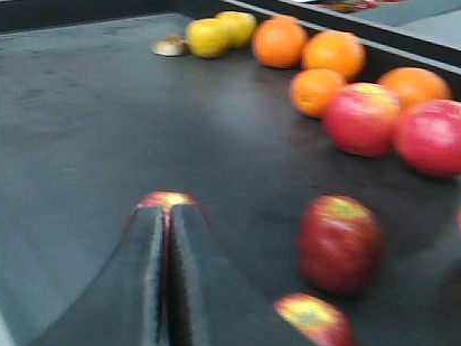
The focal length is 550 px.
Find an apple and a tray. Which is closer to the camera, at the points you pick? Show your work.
Apple: at (440, 133), depth ~ 63.9 cm
Tray: at (47, 114), depth ~ 83.7 cm
Comparison: 63.9 < 83.7
Closer to the camera: apple
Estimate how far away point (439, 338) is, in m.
0.451
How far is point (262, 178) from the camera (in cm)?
67.7
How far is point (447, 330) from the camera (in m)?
0.459
